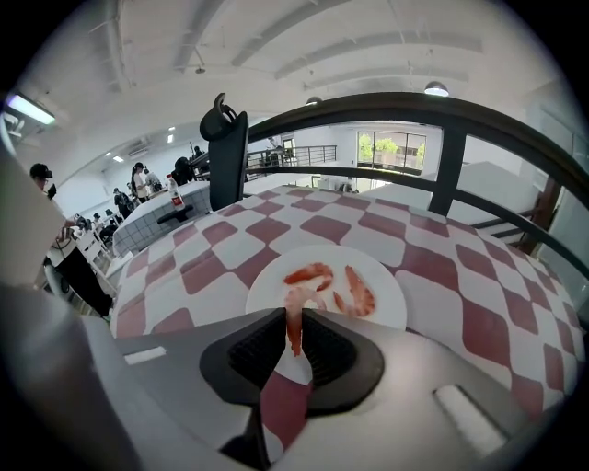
Give me the range from the camera to the spot at pixel column 217, row 219. I need it in millimetres. A rough figure will do.
332 mm from the camera.
Work out whether the white plate or the spot at pixel column 328, row 248 is the more distant one.
The farther one is the spot at pixel column 328, row 248.
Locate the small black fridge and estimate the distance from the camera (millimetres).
No small black fridge in view, so I can't say.
